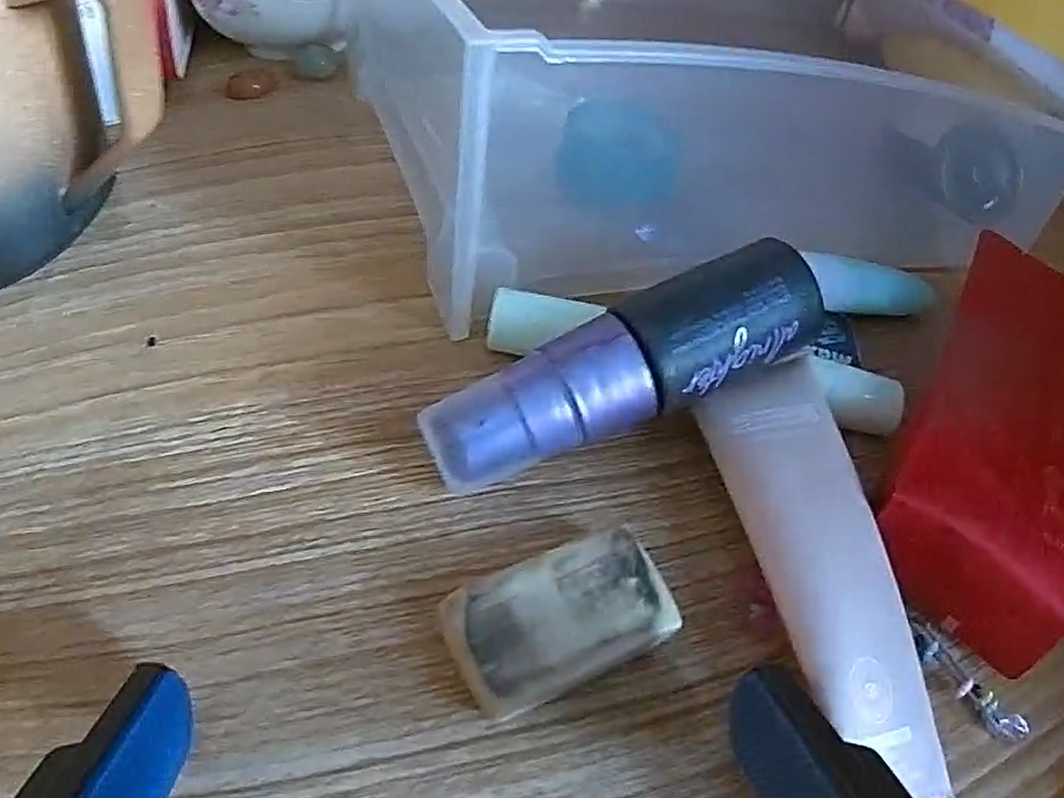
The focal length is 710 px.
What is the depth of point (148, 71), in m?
0.145
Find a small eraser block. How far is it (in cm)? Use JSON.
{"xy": [561, 621], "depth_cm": 12.3}
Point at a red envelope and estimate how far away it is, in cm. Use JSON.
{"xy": [1001, 470], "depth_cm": 12.5}
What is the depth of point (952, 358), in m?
0.143
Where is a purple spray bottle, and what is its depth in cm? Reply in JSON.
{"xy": [625, 383], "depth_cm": 13.3}
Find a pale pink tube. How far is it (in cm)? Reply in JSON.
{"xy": [822, 539], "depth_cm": 12.5}
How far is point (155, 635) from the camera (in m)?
0.127
